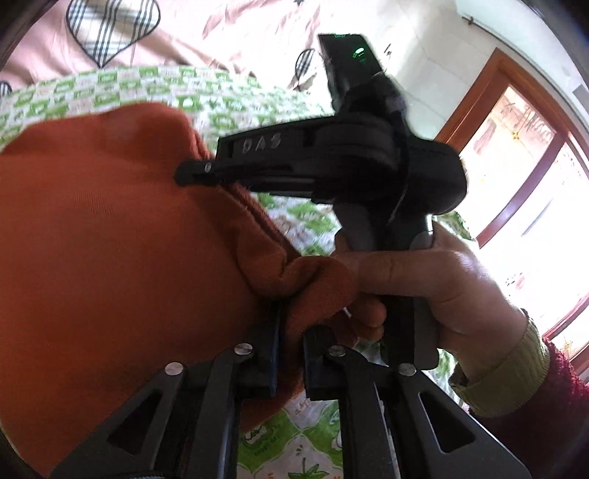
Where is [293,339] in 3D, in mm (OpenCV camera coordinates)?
(2, 40, 96)

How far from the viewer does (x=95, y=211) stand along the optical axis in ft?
0.321

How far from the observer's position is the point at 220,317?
0.378 feet

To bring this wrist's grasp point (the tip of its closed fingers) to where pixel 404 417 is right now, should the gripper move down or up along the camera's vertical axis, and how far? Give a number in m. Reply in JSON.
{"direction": "down", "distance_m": 0.017}

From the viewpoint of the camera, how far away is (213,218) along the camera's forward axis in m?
0.138

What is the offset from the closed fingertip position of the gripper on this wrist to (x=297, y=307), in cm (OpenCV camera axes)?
(0.4, -0.7, -2.8)

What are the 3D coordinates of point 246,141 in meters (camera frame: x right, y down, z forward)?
(-0.020, -0.048, 0.093)

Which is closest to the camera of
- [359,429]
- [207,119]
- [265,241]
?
[359,429]

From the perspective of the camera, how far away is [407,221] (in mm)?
107

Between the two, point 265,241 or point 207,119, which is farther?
point 207,119

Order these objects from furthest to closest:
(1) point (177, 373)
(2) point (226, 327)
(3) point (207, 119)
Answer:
1. (3) point (207, 119)
2. (2) point (226, 327)
3. (1) point (177, 373)

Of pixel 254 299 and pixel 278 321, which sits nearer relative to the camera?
pixel 278 321

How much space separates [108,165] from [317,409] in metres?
0.212

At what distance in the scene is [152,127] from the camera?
0.139m

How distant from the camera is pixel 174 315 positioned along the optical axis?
0.103m

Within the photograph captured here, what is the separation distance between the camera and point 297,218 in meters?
0.214

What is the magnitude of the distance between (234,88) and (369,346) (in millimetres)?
453

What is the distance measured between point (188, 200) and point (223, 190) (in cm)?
2.4

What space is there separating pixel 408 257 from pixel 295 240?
0.109 meters

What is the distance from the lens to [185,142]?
0.151m

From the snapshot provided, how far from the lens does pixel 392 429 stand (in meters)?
0.053

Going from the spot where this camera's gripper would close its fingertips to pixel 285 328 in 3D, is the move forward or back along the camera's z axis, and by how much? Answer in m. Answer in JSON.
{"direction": "back", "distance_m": 0.032}

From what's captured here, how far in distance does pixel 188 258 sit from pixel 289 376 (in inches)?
3.27

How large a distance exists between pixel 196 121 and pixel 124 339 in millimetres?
263

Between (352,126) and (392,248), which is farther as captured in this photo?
(392,248)

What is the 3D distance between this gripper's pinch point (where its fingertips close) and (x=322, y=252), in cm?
7.9

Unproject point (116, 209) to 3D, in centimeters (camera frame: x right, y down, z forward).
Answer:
(-10.5, -2.3, 10.7)
